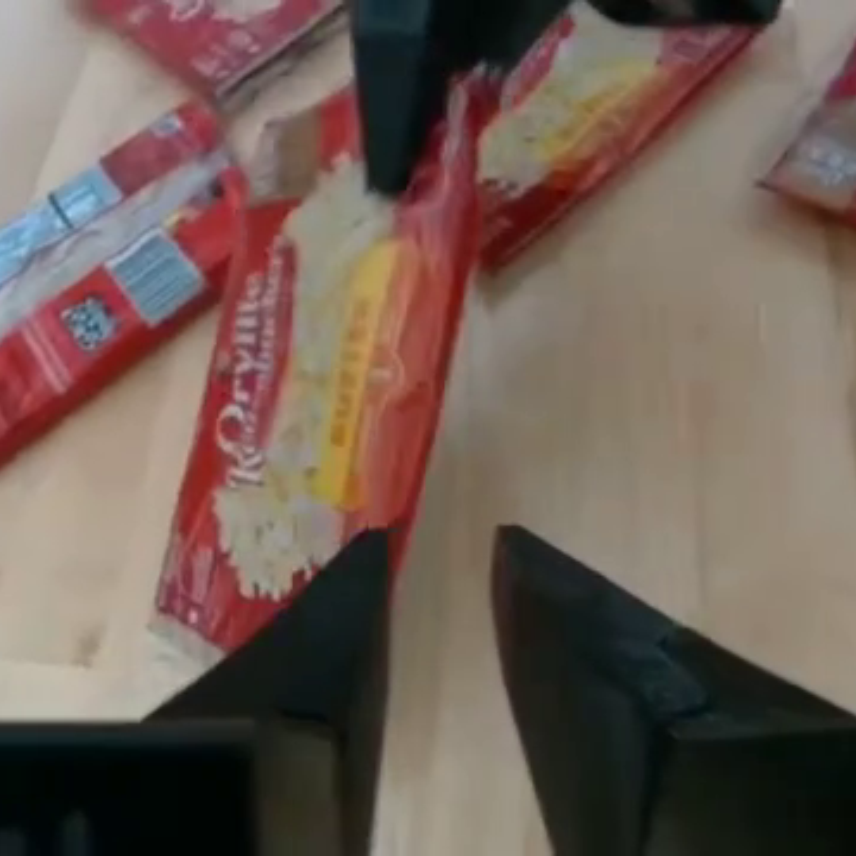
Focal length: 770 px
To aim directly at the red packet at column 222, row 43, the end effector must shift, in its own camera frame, up.
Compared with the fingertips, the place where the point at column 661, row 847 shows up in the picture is lower.
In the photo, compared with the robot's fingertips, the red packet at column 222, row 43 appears higher.
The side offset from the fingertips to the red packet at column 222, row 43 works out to 3 inches left.
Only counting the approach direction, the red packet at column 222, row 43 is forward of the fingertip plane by 12 inches.
